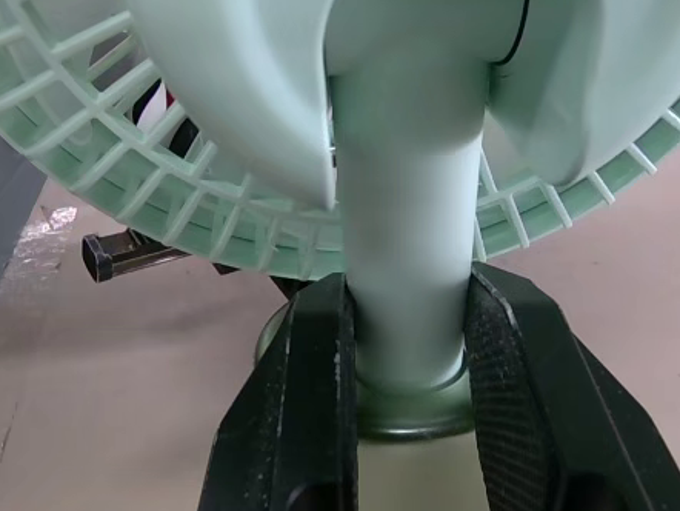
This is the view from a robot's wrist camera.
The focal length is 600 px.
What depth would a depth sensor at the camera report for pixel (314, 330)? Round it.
3 inches

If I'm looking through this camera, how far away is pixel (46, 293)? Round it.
11 inches

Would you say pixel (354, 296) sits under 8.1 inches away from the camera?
Yes

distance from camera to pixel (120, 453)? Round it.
8 inches

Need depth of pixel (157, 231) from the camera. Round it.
4 inches

